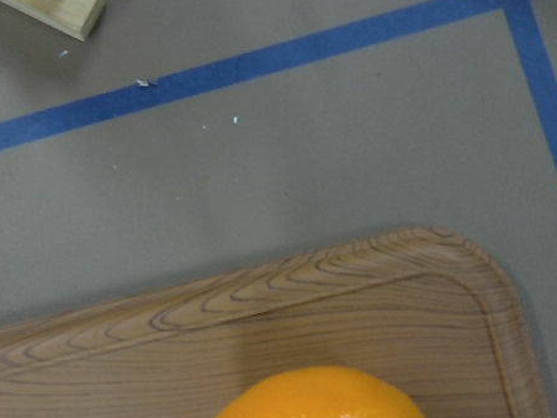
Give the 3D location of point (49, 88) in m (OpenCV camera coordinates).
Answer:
(-0.082, -0.043, 0.202)

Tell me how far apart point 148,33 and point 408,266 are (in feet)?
0.399

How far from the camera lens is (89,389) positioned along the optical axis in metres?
0.183

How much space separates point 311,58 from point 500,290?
0.331 feet

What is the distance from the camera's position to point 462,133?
199 millimetres

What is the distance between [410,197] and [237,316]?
72 mm

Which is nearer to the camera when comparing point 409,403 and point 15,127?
point 409,403

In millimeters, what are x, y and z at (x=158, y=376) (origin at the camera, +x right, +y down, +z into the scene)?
(-38, 53, 183)

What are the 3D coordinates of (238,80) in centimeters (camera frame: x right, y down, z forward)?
(-1.4, -4.6, 20.2)

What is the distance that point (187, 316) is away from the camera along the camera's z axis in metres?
0.184

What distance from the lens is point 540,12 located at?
0.659 ft

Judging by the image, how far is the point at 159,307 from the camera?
0.185 metres

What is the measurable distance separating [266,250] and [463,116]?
0.083m

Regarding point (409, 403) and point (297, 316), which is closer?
point (409, 403)

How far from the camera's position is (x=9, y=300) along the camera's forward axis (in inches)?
7.85

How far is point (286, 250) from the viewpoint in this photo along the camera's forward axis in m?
0.199

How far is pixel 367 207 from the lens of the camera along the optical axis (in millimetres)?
199

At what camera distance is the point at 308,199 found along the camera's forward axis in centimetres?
19.9

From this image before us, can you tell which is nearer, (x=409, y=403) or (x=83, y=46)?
(x=409, y=403)

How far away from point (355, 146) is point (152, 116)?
0.073 metres

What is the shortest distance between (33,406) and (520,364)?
155 millimetres
